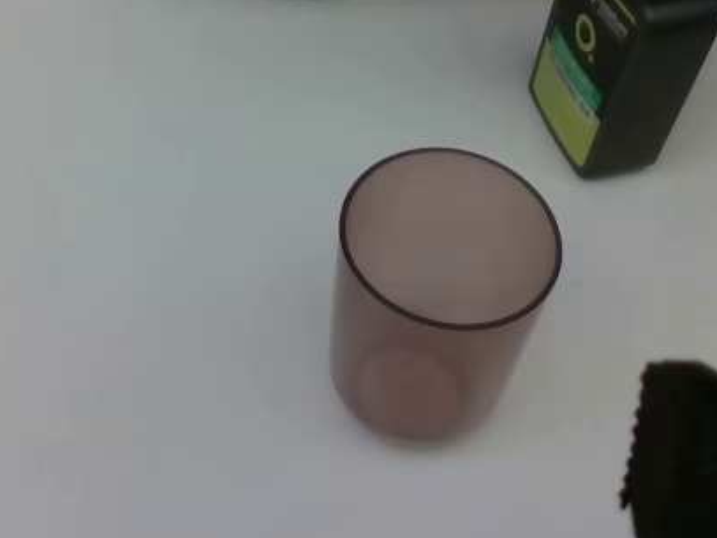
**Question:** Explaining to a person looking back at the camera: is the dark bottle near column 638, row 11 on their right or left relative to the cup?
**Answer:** left

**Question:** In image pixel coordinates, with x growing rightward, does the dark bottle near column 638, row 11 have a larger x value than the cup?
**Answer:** yes

